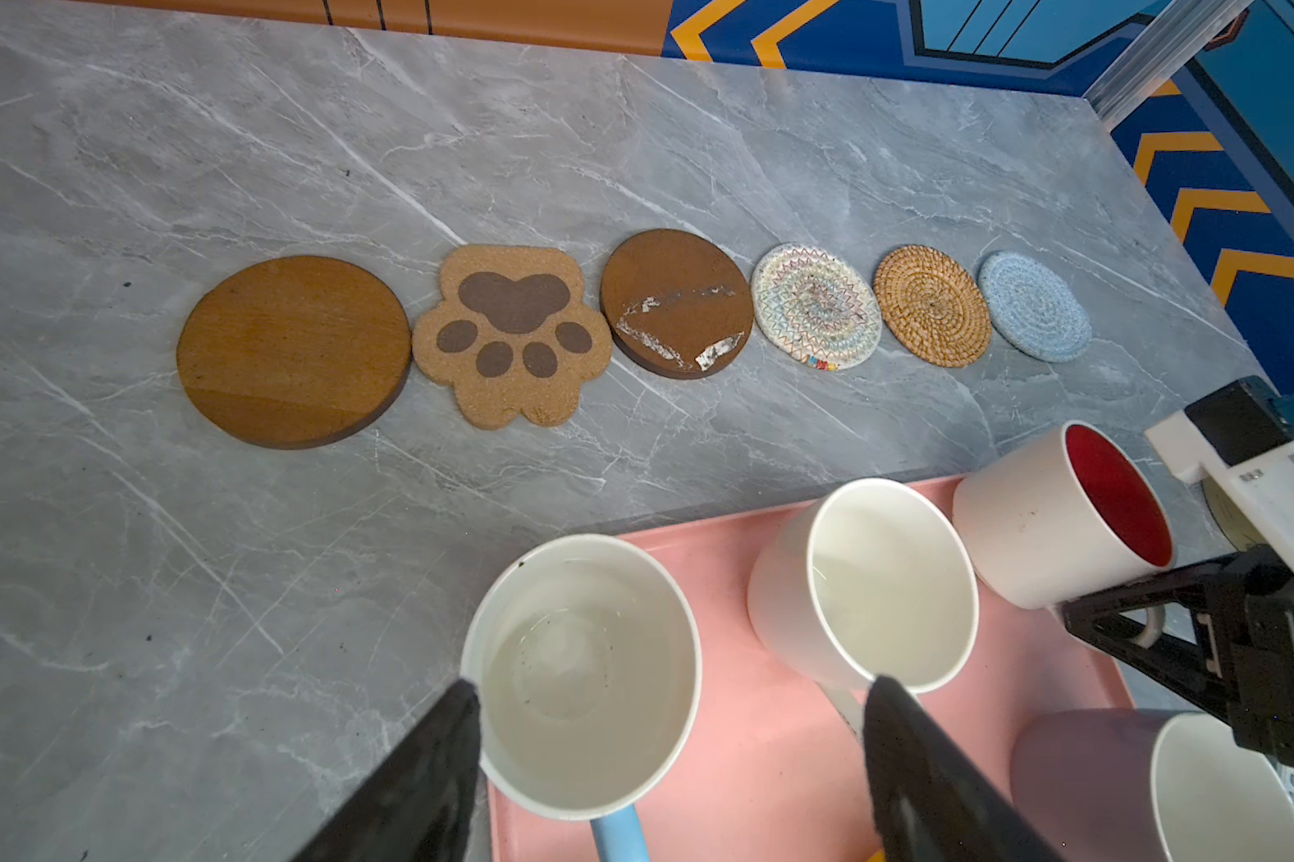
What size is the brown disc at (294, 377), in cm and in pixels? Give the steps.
Physical size ≈ 11.1 cm
Edges: (294, 256), (294, 449)
Size in the image = 449 - 256 = 193 px
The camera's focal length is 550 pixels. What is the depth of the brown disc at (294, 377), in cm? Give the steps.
Distance = focal length · physical size / size in the image = 550 · 11.1 / 193 = 31.6 cm
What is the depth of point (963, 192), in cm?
53.4
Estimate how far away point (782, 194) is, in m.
0.466
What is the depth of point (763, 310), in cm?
40.3
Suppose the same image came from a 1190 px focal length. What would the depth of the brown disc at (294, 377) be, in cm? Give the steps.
Distance = focal length · physical size / size in the image = 1190 · 11.1 / 193 = 68.4 cm
